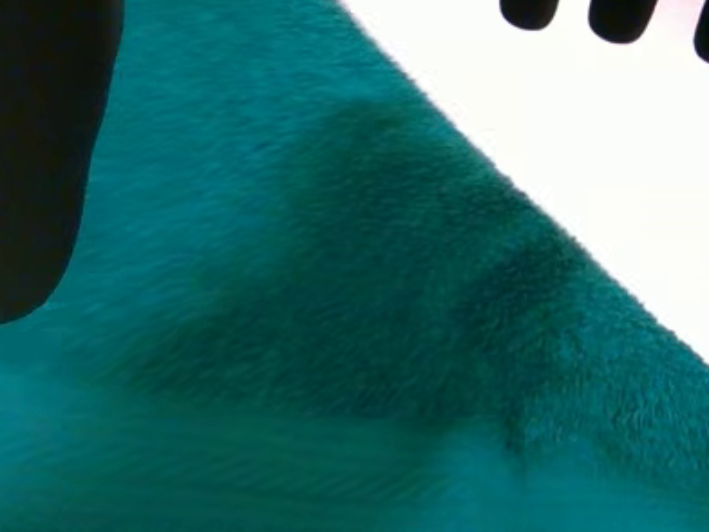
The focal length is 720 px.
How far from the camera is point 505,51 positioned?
1.273 ft

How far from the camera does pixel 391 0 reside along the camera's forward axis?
36.8cm

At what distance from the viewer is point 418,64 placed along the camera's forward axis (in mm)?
341

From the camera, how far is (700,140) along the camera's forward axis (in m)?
0.432

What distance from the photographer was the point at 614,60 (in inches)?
17.61

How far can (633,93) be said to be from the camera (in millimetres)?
429

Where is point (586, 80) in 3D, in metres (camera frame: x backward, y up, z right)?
(-0.410, 0.109, 0.136)

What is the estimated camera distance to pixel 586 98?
1.299 ft

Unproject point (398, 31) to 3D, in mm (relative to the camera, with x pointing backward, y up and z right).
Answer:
(-352, 116, 22)

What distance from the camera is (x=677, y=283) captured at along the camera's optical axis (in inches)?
12.63

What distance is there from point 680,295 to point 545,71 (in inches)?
5.93

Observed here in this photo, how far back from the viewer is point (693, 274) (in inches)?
13.04

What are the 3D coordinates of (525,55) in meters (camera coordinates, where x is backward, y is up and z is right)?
(-0.396, 0.119, 0.096)
